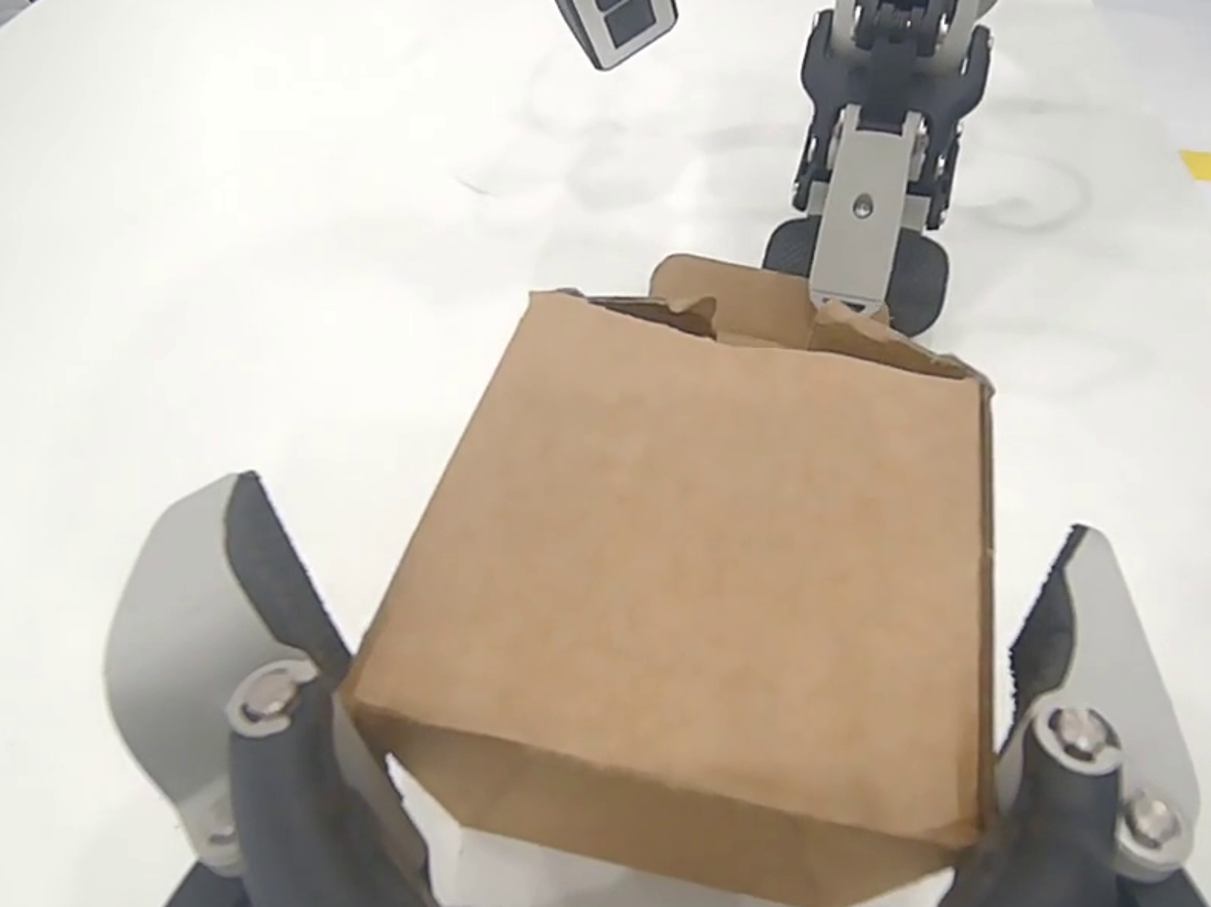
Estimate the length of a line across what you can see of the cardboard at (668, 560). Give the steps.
Real size ≈ 8.0 cm
Opposite edges: (431, 500), (990, 643)
Size in the image = √((990 − 431)² + (643 − 500)²) = 577 px
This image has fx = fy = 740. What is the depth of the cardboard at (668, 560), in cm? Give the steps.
Distance = focal length × real size / size in the image = 740 × 8.0 / 577 = 10.3 cm
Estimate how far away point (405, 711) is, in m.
0.09
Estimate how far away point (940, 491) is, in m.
0.11
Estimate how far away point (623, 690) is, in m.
0.09
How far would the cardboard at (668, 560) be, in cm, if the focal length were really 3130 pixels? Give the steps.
Distance = focal length × real size / size in the image = 3130 × 8.0 / 577 = 43.4 cm
